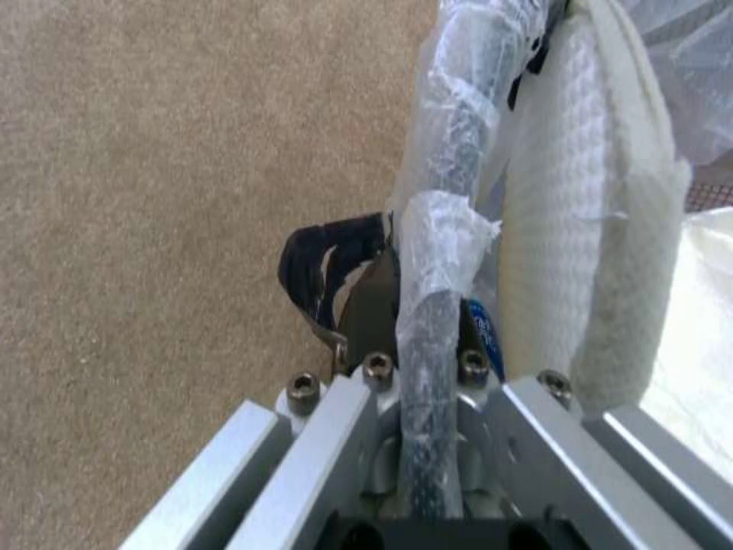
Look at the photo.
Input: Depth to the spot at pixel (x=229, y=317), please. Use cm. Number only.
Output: 35.5
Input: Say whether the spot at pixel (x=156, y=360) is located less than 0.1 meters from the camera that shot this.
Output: no
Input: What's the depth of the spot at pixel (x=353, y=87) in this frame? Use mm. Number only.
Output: 487
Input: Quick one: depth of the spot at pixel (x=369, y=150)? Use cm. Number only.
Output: 46.7
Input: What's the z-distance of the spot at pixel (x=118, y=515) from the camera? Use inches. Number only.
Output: 11.2
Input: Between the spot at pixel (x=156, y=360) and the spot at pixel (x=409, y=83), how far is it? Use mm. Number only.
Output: 408
